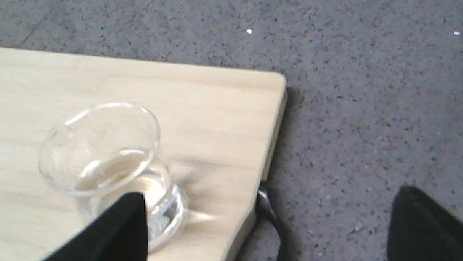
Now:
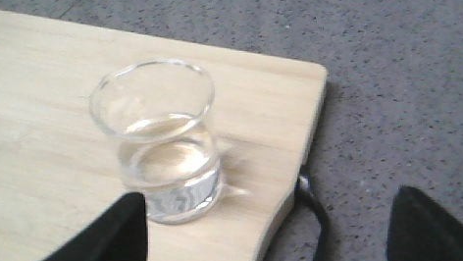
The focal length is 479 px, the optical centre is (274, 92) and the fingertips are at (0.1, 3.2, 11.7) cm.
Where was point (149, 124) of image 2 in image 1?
[103, 163]
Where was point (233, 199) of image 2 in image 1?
[194, 225]
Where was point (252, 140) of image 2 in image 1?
[212, 161]
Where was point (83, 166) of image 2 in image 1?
[49, 204]
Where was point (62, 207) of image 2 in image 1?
[30, 249]
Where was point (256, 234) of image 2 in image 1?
[217, 259]
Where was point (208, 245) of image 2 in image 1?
out of view
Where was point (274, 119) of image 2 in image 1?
[233, 136]
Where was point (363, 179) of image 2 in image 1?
[323, 185]
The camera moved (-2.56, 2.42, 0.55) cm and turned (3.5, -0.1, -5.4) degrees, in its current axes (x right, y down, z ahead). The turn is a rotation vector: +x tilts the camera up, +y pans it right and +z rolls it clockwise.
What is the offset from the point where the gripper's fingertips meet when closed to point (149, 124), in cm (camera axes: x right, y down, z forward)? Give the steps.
In image 1: (103, 163)
Lens distortion: small
Without the rotation = (103, 163) rotated by (-3.5, 0.1, 5.4) degrees = (95, 176)
Disparity in x = 95 − 149 = -54 px
Pixels from centre = 95 − 274 = -179 px
Depth = (focal length × move right − pixels from centre × move ahead) ÷ disparity = (479 × (-2.56) − (-179) × 0.55) ÷ (-54) = (-1226.24 − (-98.45)) ÷ (-54) = -1127.79 ÷ (-54) = 20.9 cm
Right of the camera = (x − centre x) × depth ÷ focal length = (149 − 274) × 20.9 ÷ 479 = -5.5 cm
Down from the camera = (y − centre y) × depth ÷ focal length = (124 − 92) × 20.9 ÷ 479 = 1.4 cm
Offset = (right, down, depth) − fingertips = (-5.5, 1.4, 20.9) − (0.1, 3.2, 11.7) = (-5.6, -1.8, 9.2) cm
Is that point where the fingertips would close? no
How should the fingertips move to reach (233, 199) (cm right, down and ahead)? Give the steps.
In image 1: (194, 225)
Lens distortion: small
Without the rotation = (194, 225) rotated by (-3.5, 0.1, 5.4) degrees = (180, 249)
Disparity in x = 180 − 233 = -53 px
Pixels from centre = 180 − 274 = -94 px
Depth = (focal length × move right − pixels from centre × move ahead) ÷ disparity = (479 × (-2.56) − (-94) × 0.55) ÷ (-53) = (-1226.24 − (-51.7)) ÷ (-53) = -1174.54 ÷ (-53) = 22.2 cm
Right of the camera = (x − centre x) × depth ÷ focal length = (233 − 274) × 22.2 ÷ 479 = -1.9 cm
Down from the camera = (y − centre y) × depth ÷ focal length = (199 − 92) × 22.2 ÷ 479 = 5.0 cm
Offset = (right, down, depth) − fingertips = (-1.9, 5.0, 22.2) − (0.1, 3.2, 11.7) = (-2.0, 1.8, 10.5) cm
Is that point where the fingertips would close? no
